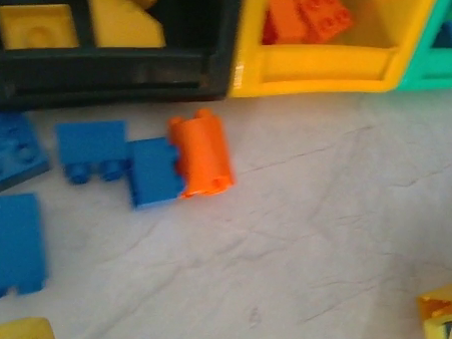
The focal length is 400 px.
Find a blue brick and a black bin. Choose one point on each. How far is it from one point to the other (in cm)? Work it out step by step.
Blue brick: pixel (91, 146), depth: about 18.4 cm
Black bin: pixel (196, 9), depth: about 20.8 cm
Offset across the image: about 8.9 cm
Depth offset = 20.8 - 18.4 = 2.4 cm
Total distance = sqrt(offset across the image^2 + depth offset^2) = sqrt(8.9^2 + 2.4^2) = 9.2 cm
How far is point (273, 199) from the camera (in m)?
0.250
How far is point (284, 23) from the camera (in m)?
0.232
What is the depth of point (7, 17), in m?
0.195
